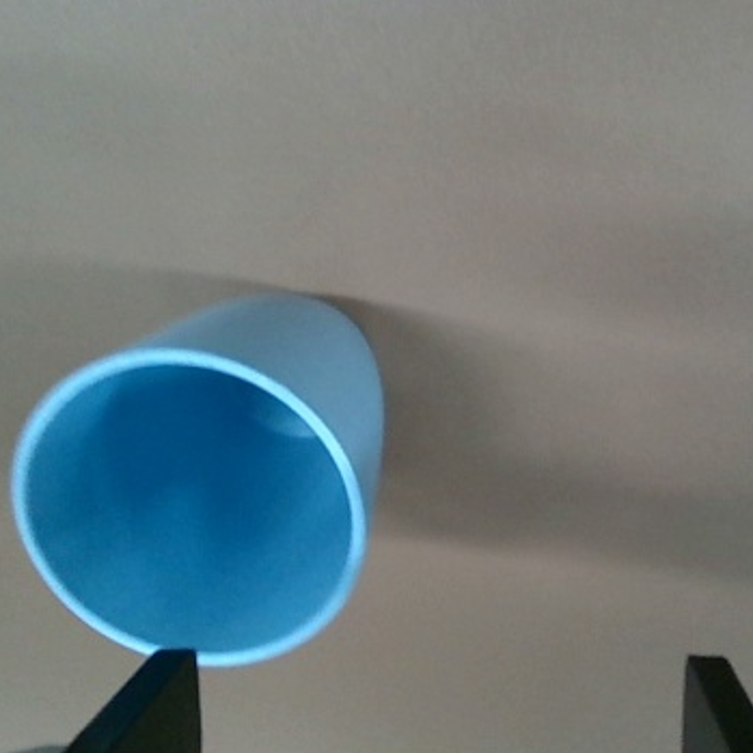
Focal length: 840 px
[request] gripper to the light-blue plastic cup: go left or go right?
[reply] left
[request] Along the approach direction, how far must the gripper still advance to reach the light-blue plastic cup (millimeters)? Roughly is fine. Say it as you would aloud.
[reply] eighty-nine millimetres
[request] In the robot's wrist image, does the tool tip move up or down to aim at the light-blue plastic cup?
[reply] up
